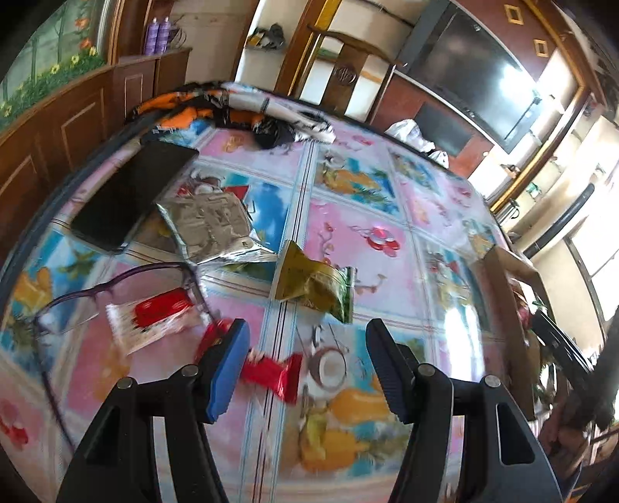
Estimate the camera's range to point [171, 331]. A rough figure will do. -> ~5 inches
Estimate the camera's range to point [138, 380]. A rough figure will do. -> ~4 inches
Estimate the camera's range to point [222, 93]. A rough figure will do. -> ~11 inches
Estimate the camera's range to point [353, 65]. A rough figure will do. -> ~30 inches
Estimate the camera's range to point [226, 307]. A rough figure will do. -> ~6 inches
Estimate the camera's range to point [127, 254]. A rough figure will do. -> ~6 inches
